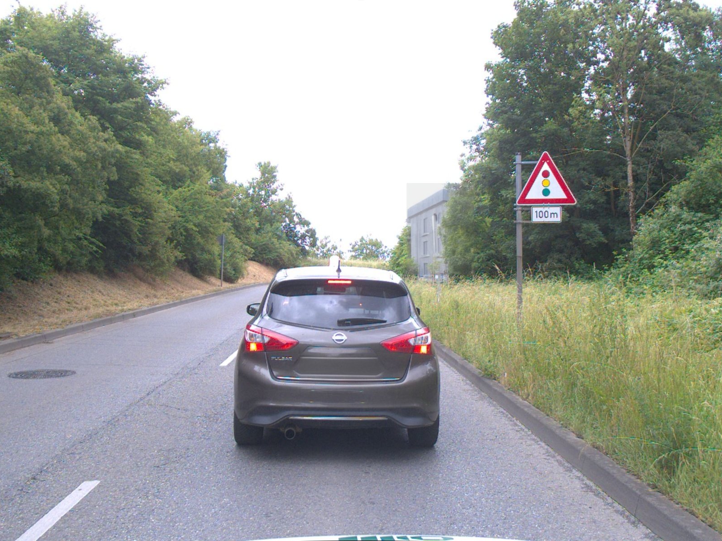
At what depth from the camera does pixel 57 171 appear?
1536 centimetres

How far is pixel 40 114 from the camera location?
50.5ft

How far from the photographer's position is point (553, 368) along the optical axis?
7920 mm

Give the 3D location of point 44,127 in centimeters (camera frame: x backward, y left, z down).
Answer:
(-1526, 664, -286)

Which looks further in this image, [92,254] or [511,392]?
[92,254]

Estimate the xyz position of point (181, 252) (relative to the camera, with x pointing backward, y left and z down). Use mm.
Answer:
(-34507, 8516, -829)

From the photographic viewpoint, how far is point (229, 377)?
1007cm

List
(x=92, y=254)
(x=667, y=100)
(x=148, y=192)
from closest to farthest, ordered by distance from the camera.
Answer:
(x=92, y=254) → (x=148, y=192) → (x=667, y=100)

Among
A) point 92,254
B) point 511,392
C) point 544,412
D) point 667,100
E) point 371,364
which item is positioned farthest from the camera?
point 667,100

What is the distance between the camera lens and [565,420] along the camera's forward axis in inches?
265

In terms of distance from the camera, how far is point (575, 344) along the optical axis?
25.0 ft

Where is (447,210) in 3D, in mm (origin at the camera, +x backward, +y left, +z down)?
(-22271, -2642, -1737)

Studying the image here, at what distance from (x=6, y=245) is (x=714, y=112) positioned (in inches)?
1188

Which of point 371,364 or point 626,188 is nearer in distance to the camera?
point 371,364

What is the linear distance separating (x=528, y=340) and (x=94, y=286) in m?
18.5

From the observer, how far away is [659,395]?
17.0 ft

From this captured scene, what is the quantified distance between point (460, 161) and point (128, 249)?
25244 mm

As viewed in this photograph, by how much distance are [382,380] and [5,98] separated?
45.4 ft

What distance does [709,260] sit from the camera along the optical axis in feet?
54.7

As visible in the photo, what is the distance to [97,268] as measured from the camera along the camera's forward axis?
25.1 m

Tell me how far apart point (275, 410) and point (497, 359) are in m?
4.83

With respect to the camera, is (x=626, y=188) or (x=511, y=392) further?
(x=626, y=188)

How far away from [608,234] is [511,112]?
21.5ft
